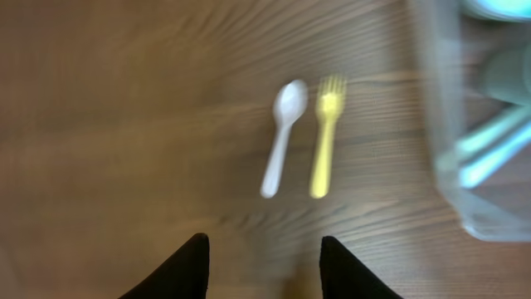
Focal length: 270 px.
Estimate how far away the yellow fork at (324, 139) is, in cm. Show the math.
Real span ≈ 16.0 cm
Edges: (316, 198), (334, 75)
Apparent span = √((334 − 316)² + (198 − 75)²) = 124 px
Distance = focal length × real span ÷ apparent span = 270 × 16.0 ÷ 124 = 34.8 cm
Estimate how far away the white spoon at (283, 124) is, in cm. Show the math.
Real span ≈ 16.1 cm
Edges: (260, 191), (299, 80)
Apparent span = √((299 − 260)² + (191 − 80)²) = 118 px
Distance = focal length × real span ÷ apparent span = 270 × 16.1 ÷ 118 = 36.8 cm
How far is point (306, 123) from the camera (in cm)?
35.2
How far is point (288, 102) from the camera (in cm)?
34.2
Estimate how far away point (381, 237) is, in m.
0.368
